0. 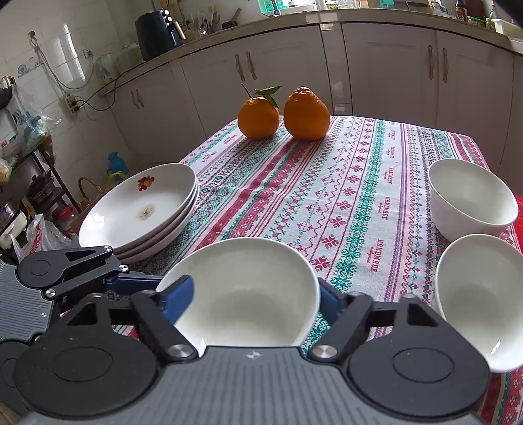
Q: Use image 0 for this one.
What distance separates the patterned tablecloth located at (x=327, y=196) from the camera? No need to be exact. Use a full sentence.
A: The photo places the patterned tablecloth located at (x=327, y=196) at a depth of 283 millimeters.
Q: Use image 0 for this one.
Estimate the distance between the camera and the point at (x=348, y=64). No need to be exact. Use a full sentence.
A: The point at (x=348, y=64) lies at roughly 766 millimeters from the camera.
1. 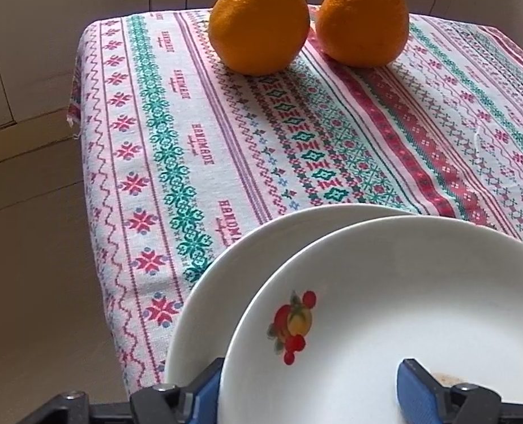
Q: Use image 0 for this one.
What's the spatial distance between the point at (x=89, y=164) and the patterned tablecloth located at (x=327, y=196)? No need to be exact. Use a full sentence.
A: The real-world distance between the point at (x=89, y=164) and the patterned tablecloth located at (x=327, y=196) is approximately 1809 millimeters.
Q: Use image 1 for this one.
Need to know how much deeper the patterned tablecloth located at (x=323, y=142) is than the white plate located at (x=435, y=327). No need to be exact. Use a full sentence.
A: The depth of the patterned tablecloth located at (x=323, y=142) minus the depth of the white plate located at (x=435, y=327) comes out to 130 millimeters.
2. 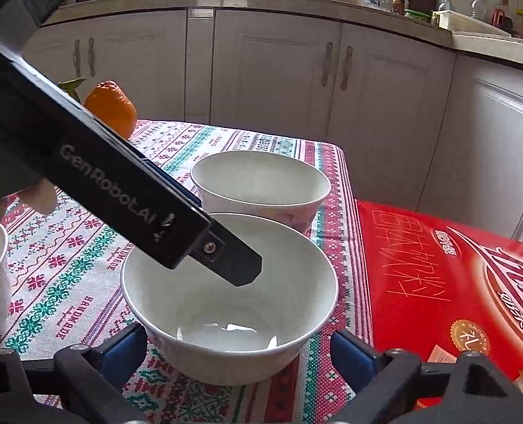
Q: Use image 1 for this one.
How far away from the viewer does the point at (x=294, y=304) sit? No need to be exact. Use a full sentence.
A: The point at (x=294, y=304) has a depth from the camera of 149 millimeters.
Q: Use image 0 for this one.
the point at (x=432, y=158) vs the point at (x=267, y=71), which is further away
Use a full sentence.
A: Of the pair the point at (x=432, y=158) and the point at (x=267, y=71), the one farther out is the point at (x=267, y=71).
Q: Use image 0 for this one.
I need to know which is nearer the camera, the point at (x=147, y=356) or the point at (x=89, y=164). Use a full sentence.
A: Looking at the point at (x=147, y=356) and the point at (x=89, y=164), what sits nearer the lens is the point at (x=147, y=356).
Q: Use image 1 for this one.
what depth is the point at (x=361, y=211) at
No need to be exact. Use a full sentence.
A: The point at (x=361, y=211) has a depth from the camera of 196 millimeters.
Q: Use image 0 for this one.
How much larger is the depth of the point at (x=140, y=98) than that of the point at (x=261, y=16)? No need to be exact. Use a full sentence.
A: The depth of the point at (x=140, y=98) exceeds that of the point at (x=261, y=16) by 238 millimeters.
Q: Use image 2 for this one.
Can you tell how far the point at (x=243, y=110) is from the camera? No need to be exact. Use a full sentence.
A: Along the camera's viewing axis, the point at (x=243, y=110) is 1077 millimeters out.
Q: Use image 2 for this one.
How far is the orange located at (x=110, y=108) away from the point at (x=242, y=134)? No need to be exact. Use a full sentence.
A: As the crow flies, the orange located at (x=110, y=108) to the point at (x=242, y=134) is 207 millimeters.
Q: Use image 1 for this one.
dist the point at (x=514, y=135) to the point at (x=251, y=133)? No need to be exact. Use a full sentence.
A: The Euclidean distance from the point at (x=514, y=135) to the point at (x=251, y=133) measures 252 millimeters.
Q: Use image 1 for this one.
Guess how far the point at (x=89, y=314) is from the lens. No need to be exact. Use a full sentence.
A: Looking through the camera, the point at (x=89, y=314) is about 774 millimeters away.
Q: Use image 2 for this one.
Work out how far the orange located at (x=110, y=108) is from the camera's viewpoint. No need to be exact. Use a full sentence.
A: The orange located at (x=110, y=108) lies at roughly 421 millimeters from the camera.
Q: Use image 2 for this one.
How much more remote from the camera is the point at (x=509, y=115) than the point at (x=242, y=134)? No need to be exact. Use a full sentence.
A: The extra depth of the point at (x=509, y=115) over the point at (x=242, y=134) is 84 millimeters.
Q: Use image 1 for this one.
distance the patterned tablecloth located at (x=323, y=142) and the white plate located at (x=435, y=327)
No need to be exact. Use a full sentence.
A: Going straight from the patterned tablecloth located at (x=323, y=142) to the white plate located at (x=435, y=327) covers 164 millimeters.
